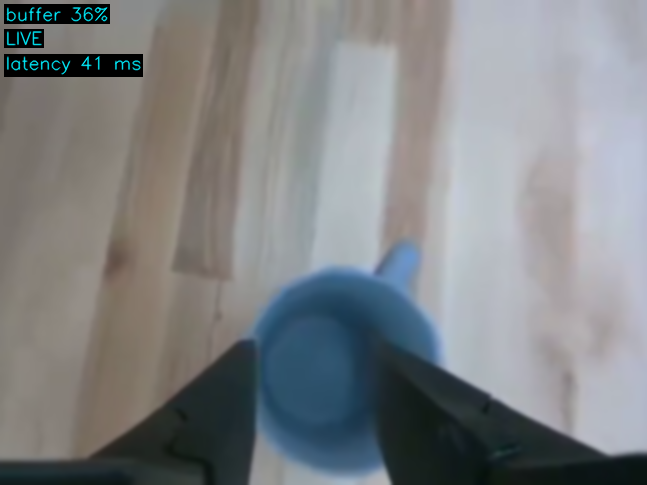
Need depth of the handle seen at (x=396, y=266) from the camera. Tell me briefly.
Approximately 23.3 cm.
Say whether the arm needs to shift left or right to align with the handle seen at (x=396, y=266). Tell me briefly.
Hmm, right.
